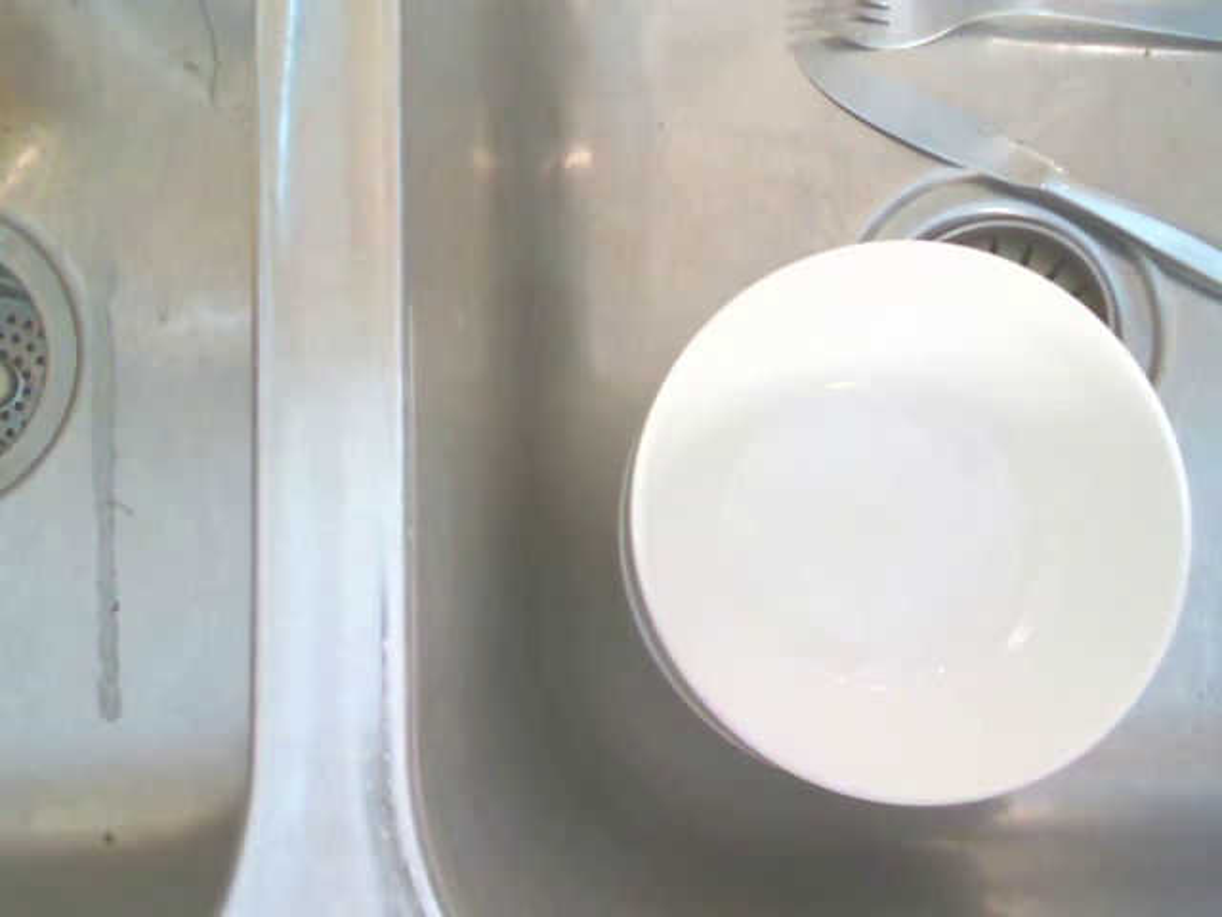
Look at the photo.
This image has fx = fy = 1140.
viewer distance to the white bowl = 0.317 meters.
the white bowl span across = 0.144 meters.
